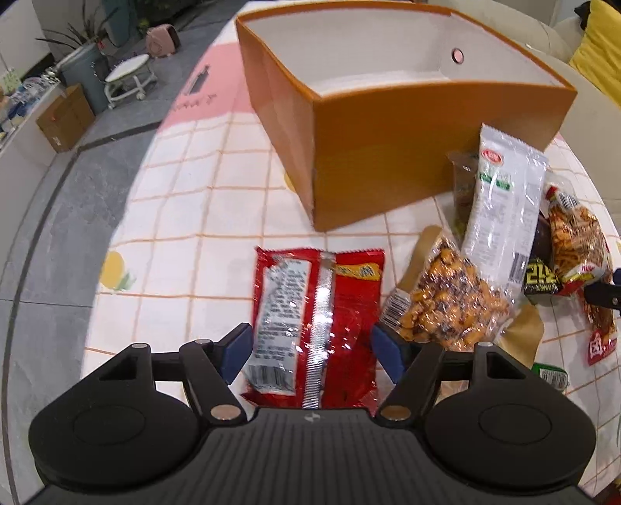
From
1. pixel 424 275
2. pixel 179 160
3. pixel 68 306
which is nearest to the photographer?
pixel 424 275

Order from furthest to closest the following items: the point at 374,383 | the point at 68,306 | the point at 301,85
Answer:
the point at 68,306, the point at 374,383, the point at 301,85

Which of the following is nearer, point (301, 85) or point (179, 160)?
point (301, 85)

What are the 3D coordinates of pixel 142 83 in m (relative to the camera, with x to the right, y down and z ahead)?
(-0.849, -0.880, 1.067)

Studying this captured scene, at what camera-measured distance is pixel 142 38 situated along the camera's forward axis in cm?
175.2

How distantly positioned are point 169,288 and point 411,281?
17.1 cm

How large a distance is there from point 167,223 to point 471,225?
0.774ft

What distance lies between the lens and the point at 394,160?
170mm

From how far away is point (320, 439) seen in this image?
0.169 ft

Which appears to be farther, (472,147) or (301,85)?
(472,147)

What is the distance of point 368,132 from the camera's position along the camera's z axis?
0.465ft

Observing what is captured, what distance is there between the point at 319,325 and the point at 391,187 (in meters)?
0.108

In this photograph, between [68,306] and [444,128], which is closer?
[444,128]

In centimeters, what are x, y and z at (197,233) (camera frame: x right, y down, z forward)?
(-9.2, -2.1, 21.9)

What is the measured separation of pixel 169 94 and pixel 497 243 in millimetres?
1433

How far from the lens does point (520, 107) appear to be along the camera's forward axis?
0.519 ft

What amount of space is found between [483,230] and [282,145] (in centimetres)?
16.2

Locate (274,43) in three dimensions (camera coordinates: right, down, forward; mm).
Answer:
(-41, -234, 248)

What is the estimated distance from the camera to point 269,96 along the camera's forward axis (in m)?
0.189

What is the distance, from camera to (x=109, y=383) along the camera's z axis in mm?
61

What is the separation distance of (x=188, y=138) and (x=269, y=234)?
0.167 m

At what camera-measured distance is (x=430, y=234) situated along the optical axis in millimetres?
177

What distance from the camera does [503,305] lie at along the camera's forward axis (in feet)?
0.509
